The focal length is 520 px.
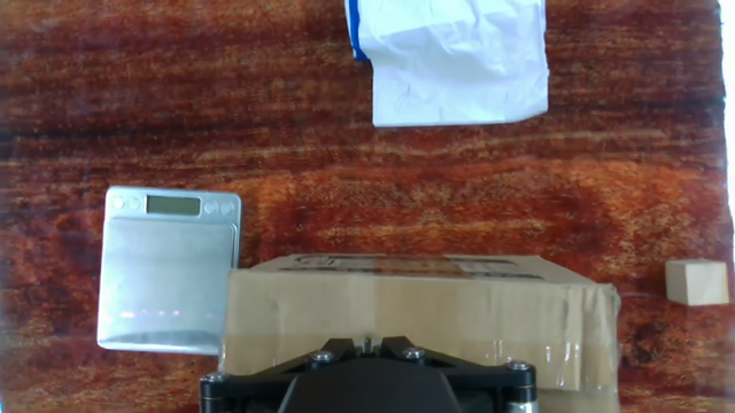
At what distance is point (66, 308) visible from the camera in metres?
0.42

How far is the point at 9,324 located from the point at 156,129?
200 millimetres

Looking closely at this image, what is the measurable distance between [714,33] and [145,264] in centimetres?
48.7

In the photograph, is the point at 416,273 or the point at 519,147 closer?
the point at 416,273

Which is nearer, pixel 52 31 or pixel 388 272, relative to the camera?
pixel 388 272

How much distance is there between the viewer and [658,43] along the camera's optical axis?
1.360 feet

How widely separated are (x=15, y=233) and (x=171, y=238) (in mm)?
135

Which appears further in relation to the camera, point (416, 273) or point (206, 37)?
point (206, 37)

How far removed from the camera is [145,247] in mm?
408

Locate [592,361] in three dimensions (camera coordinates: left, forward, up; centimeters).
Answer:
(-11.1, 26.3, -7.5)

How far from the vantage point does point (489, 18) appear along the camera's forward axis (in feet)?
1.20

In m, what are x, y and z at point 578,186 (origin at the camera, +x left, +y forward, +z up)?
(-0.164, 0.415, 0.022)

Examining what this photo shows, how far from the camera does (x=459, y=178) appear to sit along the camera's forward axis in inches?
16.42

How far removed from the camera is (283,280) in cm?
28.2

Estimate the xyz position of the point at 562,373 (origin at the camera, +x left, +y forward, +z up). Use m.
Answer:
(-0.096, 0.263, -0.080)

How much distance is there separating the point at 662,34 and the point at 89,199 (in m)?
0.48

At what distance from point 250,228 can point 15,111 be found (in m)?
0.22

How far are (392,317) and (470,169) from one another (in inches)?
7.20

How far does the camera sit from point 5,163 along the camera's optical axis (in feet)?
1.39

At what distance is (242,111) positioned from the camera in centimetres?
42.1

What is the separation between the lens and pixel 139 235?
408mm
